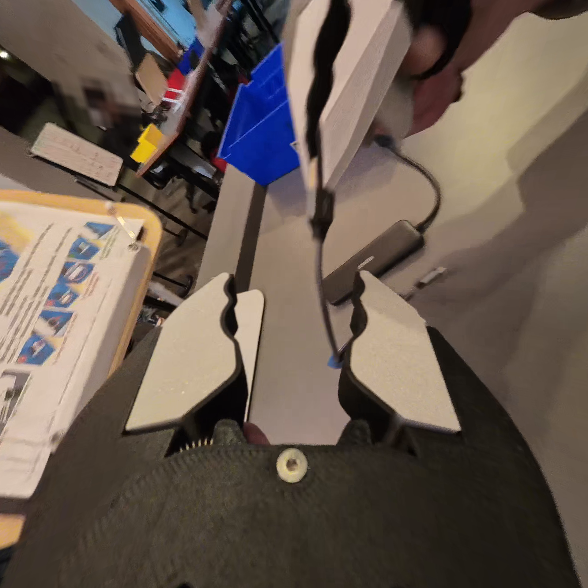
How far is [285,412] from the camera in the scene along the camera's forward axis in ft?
0.93

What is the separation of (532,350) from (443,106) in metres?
0.18

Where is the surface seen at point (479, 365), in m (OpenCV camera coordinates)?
(0.144, 0.055, 0.192)

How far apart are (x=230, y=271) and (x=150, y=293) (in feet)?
9.99

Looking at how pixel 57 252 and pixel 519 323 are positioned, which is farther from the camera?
pixel 57 252

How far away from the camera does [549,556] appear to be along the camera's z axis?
4.1 centimetres

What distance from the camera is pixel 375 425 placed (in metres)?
0.07

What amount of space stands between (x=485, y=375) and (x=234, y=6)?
5166 mm

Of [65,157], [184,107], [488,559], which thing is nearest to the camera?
[488,559]

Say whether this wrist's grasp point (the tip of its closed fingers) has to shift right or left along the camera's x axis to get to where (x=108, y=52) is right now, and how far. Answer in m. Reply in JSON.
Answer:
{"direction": "left", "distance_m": 3.702}

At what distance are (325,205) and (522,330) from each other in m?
0.18

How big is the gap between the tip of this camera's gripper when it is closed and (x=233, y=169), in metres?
0.61

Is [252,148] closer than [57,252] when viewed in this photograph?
No

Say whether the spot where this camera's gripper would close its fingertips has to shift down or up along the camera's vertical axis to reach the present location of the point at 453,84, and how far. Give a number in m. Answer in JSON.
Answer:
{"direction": "up", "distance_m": 0.124}

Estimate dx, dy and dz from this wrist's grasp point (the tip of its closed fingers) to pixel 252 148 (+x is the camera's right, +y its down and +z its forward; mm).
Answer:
(-70, -234, 273)

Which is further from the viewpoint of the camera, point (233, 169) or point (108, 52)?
point (108, 52)

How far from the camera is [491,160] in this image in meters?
0.24

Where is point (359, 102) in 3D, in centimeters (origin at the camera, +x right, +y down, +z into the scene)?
(2.6, -7.6, 9.8)

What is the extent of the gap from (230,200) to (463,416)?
0.62 m

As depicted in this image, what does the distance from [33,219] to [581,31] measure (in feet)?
1.97

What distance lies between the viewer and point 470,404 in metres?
0.06

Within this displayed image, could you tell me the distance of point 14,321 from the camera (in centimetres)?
24.5

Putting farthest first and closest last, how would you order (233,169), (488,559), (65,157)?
(65,157) → (233,169) → (488,559)

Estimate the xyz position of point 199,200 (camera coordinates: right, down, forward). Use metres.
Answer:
(-1.190, -1.178, 3.107)

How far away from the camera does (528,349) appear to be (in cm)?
17.8

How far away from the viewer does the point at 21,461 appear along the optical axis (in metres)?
0.20

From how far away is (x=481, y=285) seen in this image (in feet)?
0.69
